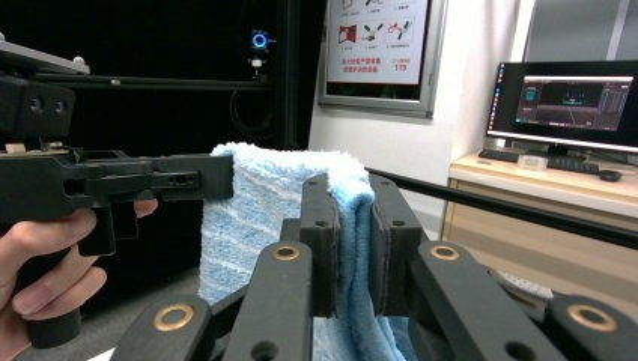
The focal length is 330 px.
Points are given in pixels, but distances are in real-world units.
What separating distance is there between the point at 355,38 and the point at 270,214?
1.533m

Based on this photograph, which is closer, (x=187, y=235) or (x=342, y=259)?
(x=342, y=259)

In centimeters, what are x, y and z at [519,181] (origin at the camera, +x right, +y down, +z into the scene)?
(74.2, 0.4, 119.7)

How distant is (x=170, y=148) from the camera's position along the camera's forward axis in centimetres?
133.8

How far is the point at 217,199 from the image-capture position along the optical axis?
18.4cm

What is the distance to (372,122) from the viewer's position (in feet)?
5.154

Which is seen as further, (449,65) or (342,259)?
(449,65)

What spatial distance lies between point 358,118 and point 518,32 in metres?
0.927

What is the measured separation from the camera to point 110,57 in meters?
1.085

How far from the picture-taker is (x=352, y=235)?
8.9cm

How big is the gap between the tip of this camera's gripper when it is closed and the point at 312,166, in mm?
30

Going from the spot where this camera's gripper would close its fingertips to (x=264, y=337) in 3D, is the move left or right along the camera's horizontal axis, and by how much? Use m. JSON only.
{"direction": "left", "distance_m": 0.017}

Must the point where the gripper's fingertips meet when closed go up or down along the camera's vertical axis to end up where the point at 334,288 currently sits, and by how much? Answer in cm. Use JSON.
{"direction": "down", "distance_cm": 1.9}

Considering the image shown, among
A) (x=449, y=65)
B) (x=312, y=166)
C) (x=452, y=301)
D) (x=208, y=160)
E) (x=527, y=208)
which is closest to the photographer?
(x=452, y=301)

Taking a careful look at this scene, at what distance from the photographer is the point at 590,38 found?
1.489m

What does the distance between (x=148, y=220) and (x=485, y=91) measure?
1.656m

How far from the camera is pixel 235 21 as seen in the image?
138.3 centimetres

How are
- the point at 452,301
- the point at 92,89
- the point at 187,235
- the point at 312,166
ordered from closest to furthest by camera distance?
the point at 452,301 → the point at 312,166 → the point at 92,89 → the point at 187,235

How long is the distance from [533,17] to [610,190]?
3.262ft

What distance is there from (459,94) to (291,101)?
2.371ft

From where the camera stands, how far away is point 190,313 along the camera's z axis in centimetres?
5.4

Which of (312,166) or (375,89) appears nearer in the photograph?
(312,166)

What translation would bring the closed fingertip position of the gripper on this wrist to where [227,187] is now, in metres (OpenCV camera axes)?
(-0.059, -0.003, 0.070)

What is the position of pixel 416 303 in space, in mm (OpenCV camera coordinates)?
(22, 27, 72)

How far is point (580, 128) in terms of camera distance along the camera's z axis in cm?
140.1

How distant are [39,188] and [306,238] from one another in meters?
0.145

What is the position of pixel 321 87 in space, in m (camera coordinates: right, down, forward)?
(0.015, -0.484, 1.717)
